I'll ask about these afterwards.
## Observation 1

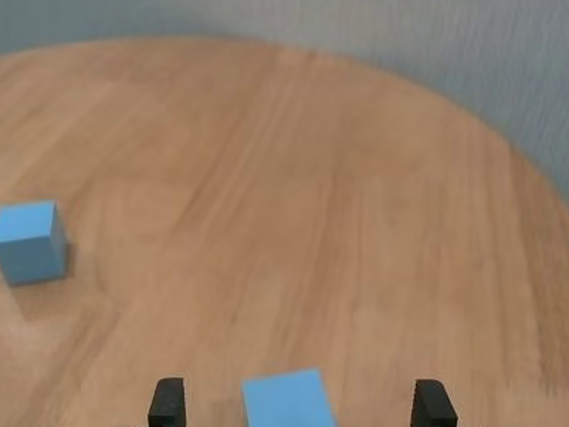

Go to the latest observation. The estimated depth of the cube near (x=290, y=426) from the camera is 19.3 cm.
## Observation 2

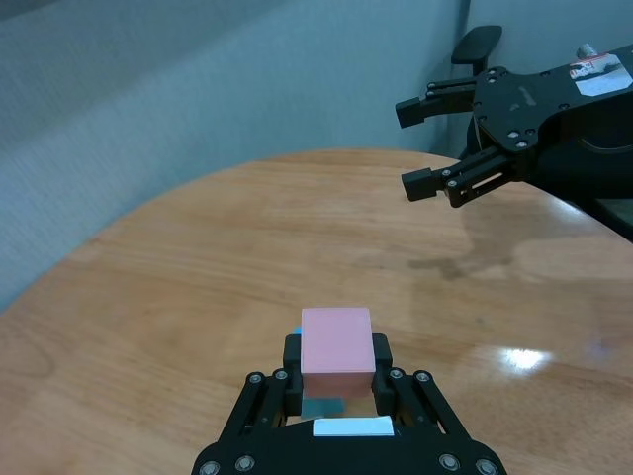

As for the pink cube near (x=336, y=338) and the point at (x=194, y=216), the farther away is the point at (x=194, y=216).
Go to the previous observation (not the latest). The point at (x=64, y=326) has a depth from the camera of 26.9 cm.
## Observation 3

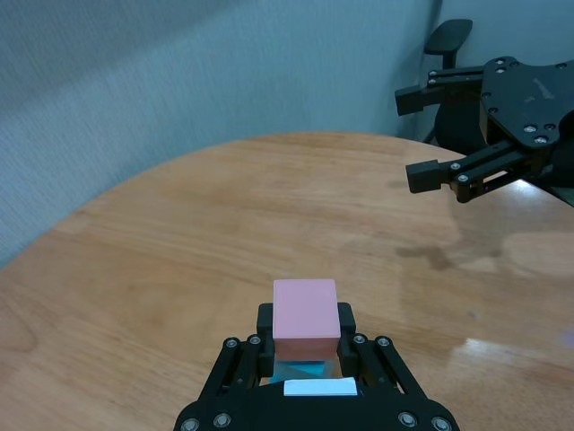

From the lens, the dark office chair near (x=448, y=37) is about 96.1 cm away.
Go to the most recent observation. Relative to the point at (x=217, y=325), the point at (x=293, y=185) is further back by 10.2 cm.
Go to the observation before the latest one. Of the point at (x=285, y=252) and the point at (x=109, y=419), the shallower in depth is the point at (x=109, y=419).
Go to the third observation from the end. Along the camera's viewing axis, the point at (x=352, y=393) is 23.8 cm out.
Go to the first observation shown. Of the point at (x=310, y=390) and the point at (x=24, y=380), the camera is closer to the point at (x=310, y=390).
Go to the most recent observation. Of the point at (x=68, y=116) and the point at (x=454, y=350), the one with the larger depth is the point at (x=68, y=116).
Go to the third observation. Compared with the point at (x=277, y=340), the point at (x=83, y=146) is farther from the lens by 23.5 cm.
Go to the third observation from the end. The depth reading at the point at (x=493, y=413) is 23.0 cm.
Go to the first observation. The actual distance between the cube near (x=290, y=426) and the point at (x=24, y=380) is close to 12.9 cm.
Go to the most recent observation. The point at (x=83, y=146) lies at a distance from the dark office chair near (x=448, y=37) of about 98.2 cm.
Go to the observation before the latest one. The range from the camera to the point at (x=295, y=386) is 14.9 cm.
